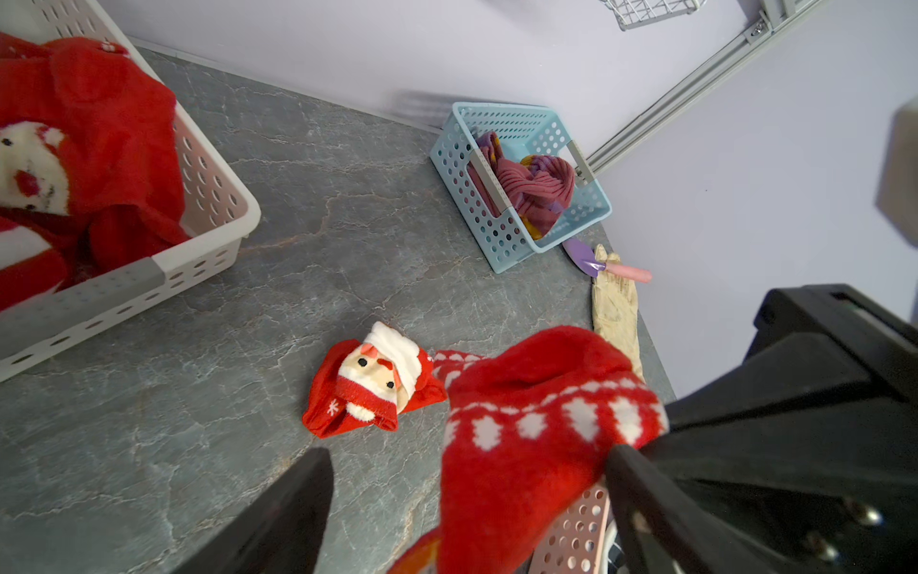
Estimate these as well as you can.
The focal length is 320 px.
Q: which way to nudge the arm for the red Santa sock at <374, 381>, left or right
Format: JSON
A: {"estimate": "left"}
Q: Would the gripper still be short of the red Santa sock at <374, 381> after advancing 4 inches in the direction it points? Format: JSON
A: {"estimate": true}
